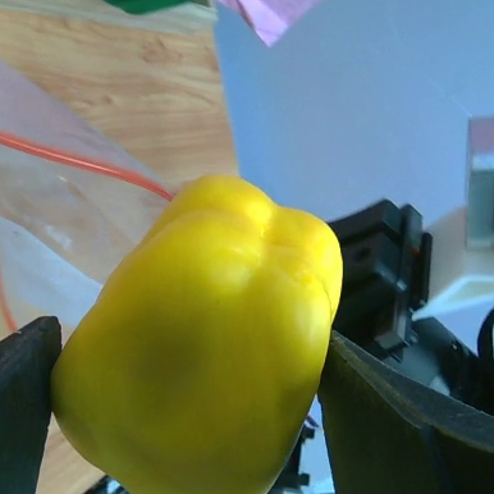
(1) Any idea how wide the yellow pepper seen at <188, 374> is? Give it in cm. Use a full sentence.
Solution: The yellow pepper seen at <188, 374> is roughly 5.9 cm across.
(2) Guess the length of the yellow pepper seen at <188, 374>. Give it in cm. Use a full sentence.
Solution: The length of the yellow pepper seen at <188, 374> is about 8.7 cm.
